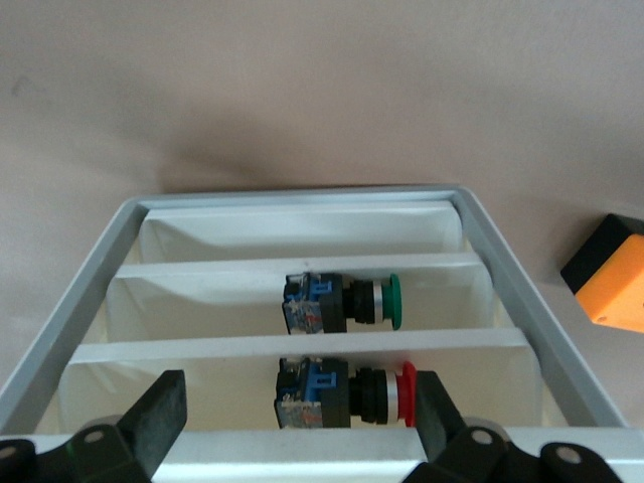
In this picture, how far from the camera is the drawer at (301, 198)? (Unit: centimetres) around 31.8 cm
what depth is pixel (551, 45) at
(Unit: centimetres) around 26.0 cm
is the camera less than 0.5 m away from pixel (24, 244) yes
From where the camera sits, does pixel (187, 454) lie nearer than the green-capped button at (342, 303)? yes
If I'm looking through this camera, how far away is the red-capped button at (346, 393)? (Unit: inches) around 8.2 in
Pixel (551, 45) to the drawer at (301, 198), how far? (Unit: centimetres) around 20.6 cm
